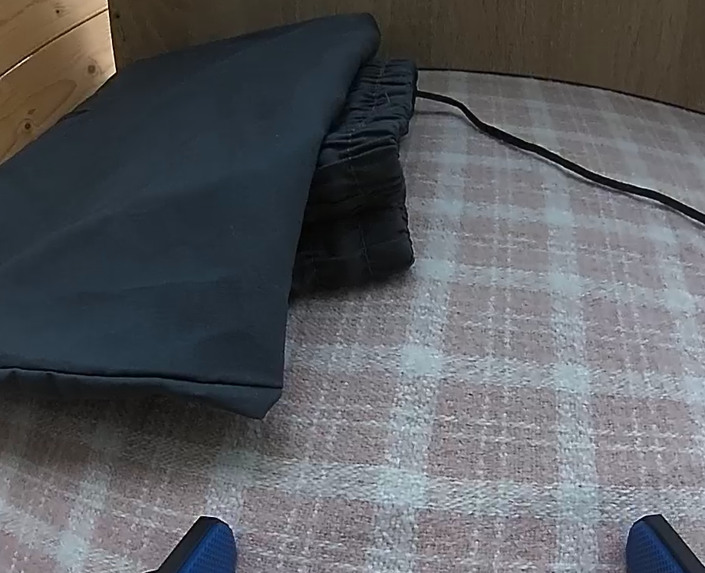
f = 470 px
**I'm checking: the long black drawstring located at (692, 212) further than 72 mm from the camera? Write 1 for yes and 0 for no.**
1

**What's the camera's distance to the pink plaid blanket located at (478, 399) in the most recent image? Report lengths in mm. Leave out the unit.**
126

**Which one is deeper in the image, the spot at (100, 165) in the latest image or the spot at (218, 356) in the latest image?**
spot at (100, 165) in the latest image

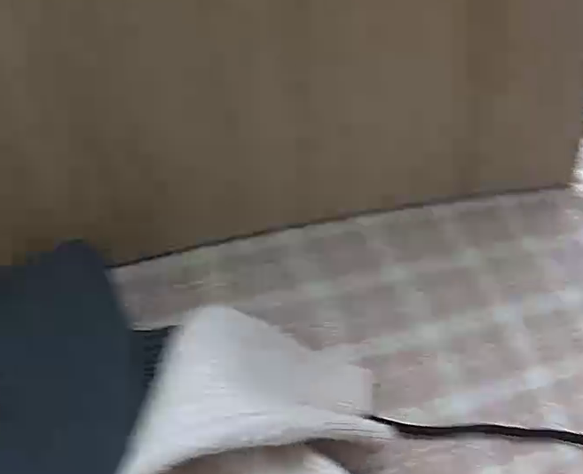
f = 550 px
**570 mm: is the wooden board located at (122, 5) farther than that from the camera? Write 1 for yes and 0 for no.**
0

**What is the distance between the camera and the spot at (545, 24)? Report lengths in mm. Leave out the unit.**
295

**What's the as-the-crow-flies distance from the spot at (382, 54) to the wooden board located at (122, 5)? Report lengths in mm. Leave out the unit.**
135

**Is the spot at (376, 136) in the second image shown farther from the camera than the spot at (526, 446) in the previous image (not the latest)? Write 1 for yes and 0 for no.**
1

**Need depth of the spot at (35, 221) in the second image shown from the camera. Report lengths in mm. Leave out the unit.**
281

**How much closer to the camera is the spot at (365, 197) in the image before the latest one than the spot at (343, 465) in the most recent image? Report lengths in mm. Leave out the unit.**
74

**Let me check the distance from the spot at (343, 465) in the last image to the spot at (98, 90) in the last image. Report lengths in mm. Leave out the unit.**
213

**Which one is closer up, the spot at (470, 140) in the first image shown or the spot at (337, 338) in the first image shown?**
spot at (337, 338) in the first image shown

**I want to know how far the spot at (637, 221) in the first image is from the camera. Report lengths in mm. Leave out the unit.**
175

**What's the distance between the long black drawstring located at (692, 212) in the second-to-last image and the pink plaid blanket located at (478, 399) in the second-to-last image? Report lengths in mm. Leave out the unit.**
142

